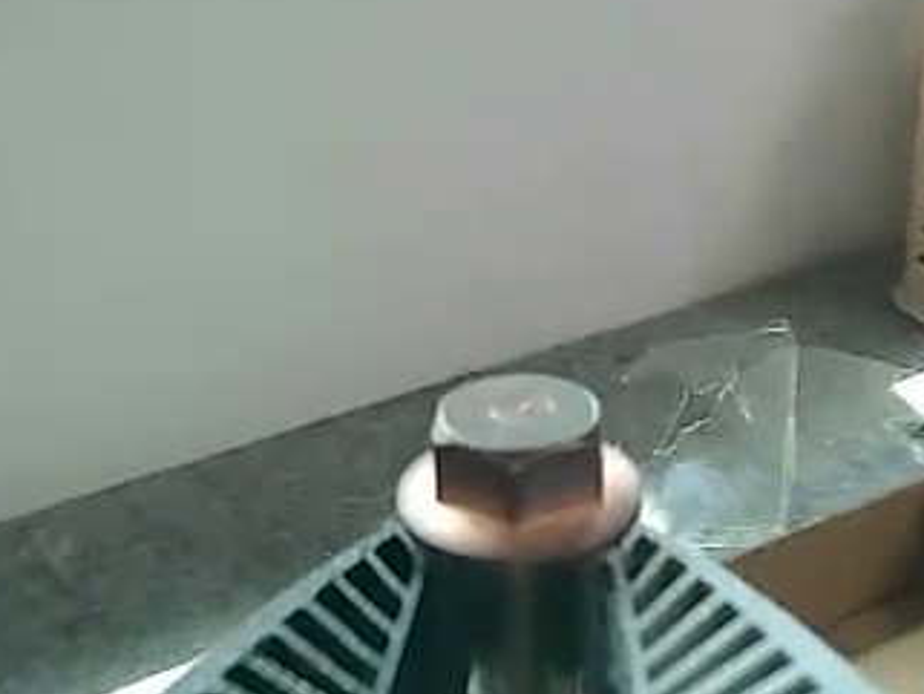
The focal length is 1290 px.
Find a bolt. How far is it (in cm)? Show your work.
Location: (533, 476)
Edges: (433, 449), (600, 449)
Size in pixels = 600 - 433 = 167 px
Physical size: about 1.4 cm
Depth = focal length * physical size / size in pixels = 1290 * 1.4 / 167 = 10.8 cm
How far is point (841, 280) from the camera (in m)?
0.672
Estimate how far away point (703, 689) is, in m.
0.100
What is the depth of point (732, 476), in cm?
50.4
